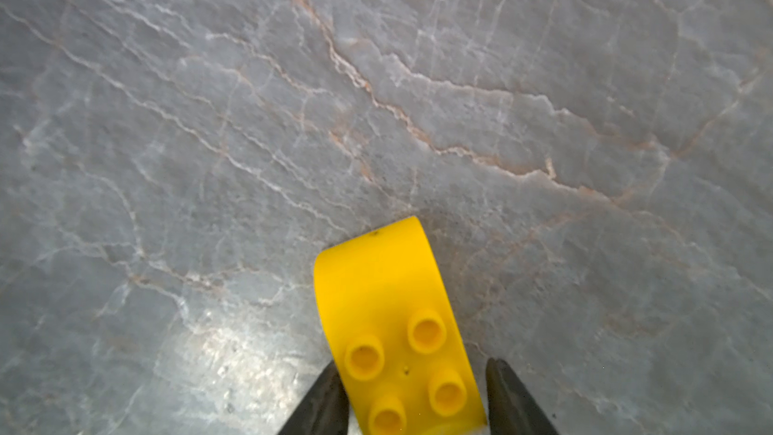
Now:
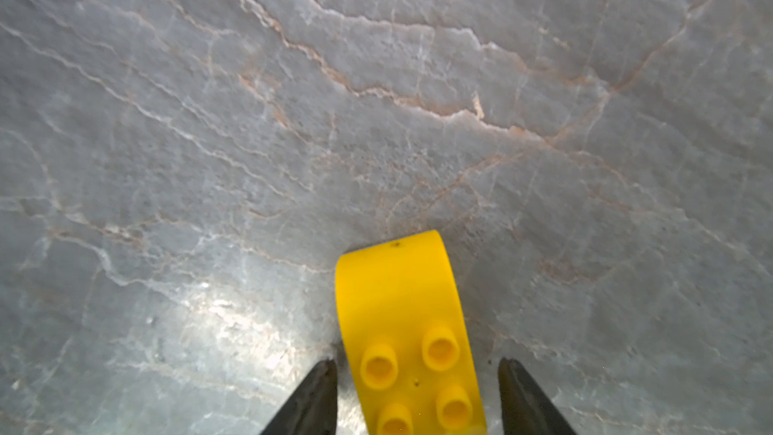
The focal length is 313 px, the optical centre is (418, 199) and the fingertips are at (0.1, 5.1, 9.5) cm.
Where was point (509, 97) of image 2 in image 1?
[578, 159]
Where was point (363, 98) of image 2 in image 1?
[445, 156]
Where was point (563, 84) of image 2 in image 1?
[628, 148]
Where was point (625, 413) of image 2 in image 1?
out of view
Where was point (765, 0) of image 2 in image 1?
out of view
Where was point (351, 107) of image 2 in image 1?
[433, 164]
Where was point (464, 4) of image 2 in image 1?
[540, 73]
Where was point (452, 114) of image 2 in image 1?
[526, 173]
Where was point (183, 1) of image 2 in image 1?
[281, 61]
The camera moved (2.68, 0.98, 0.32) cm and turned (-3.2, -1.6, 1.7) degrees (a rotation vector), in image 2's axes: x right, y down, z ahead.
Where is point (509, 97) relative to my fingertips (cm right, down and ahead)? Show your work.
Same point in image 1: (578, 159)
Lens distortion: small
Without the rotation = (578, 159) rotated by (3.2, 1.6, -1.7) degrees = (589, 135)
Shift in x = 589 - 509 = 80 px
Pixels from centre = 589 - 418 = 171 px
Depth = (focal length · move right - pixels from centre · move ahead) / shift = (313 · 2.68 - 171 · 0.32) / 80 = (838.84 - 54.72) / 80 = 784.12 / 80 = 9.8 cm
Right of the camera ≈ 2.8 cm
Down from the camera ≈ -3.0 cm
Offset = (right, down, depth) - fingertips = (2.8, -3.0, 9.8) - (0.1, 5.1, 9.5) = (2.7, -8.1, 0.3) cm
Between the fingers? no
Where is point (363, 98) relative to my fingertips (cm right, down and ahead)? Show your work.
Same point in image 1: (445, 156)
Lens distortion: small
Without the rotation = (445, 156) rotated by (3.2, 1.6, -1.7) degrees = (453, 137)
Shift in x = 453 - 363 = 90 px
Pixels from centre = 453 - 418 = 35 px
Depth = (focal length · move right - pixels from centre · move ahead) / shift = (313 · 2.68 - 35 · 0.32) / 90 = (838.84 - 11.2) / 90 = 827.64 / 90 = 9.2 cm
Right of the camera ≈ -1.6 cm
Down from the camera ≈ -2.8 cm
Offset = (right, down, depth) - fingertips = (-1.6, -2.8, 9.2) - (0.1, 5.1, 9.5) = (-1.7, -7.9, -0.3) cm
Between the fingers? no
